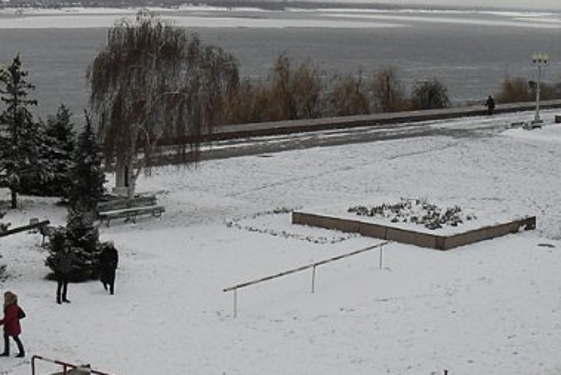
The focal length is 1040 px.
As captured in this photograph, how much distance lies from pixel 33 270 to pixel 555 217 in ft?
49.1

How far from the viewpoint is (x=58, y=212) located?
28.2m

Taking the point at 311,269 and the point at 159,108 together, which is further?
the point at 159,108

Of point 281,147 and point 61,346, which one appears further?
point 281,147

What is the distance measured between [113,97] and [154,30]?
2.25 m

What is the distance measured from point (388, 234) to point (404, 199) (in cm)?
420

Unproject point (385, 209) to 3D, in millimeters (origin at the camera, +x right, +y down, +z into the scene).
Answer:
(2756, 583, 27569)

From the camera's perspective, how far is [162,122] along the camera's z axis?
29.0 metres

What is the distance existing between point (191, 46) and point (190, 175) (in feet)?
21.1

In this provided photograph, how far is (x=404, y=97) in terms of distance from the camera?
74159 mm

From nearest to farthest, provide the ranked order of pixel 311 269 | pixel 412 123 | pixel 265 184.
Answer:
pixel 311 269
pixel 265 184
pixel 412 123

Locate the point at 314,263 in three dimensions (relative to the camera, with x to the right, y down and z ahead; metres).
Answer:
(0.72, 1.61, 22.23)

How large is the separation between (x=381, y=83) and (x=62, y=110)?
38.1 m

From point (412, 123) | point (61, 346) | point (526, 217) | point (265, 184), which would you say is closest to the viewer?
point (61, 346)

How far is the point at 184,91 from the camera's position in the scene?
29158 mm

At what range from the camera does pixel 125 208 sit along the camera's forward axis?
27.9 metres

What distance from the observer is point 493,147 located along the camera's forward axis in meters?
43.8

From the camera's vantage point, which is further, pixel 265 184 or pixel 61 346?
pixel 265 184

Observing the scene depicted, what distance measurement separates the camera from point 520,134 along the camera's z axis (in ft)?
157

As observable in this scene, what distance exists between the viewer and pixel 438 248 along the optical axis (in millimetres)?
24639

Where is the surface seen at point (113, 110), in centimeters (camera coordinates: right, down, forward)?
(-468, -216, 2886)

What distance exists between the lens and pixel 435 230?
2514 centimetres

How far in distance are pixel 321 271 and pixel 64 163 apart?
10919mm
